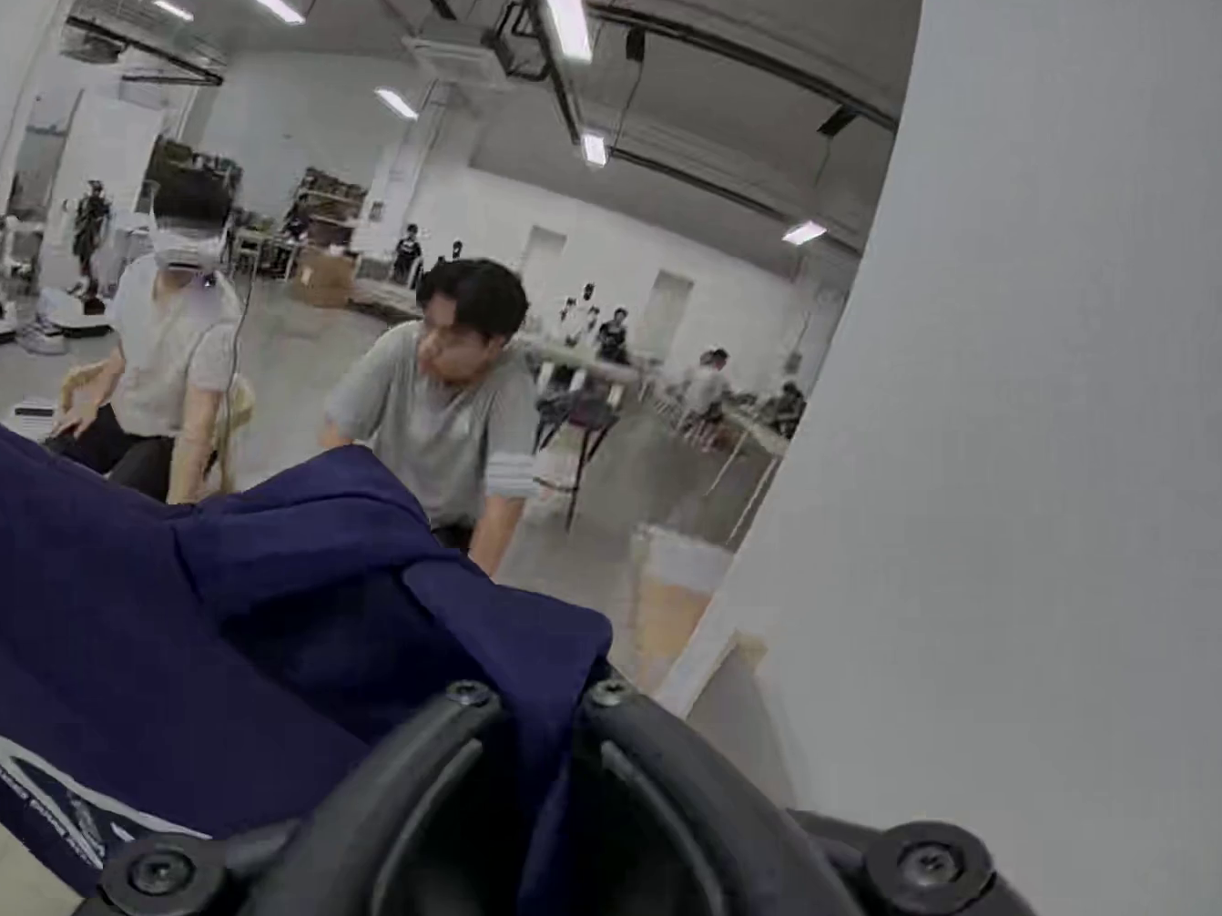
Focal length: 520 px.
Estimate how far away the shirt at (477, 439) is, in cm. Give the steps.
Actual span ~ 50.6 cm
Opposite edges: (378, 338), (531, 494)
Span in pixels = sqrt((531 - 378)**2 + (494 - 338)**2) = 219 px
Depth = focal length * actual span / span in pixels = 520 * 50.6 / 219 = 120.1 cm
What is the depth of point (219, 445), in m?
1.265
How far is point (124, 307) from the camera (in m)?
1.077
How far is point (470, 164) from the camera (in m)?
7.374
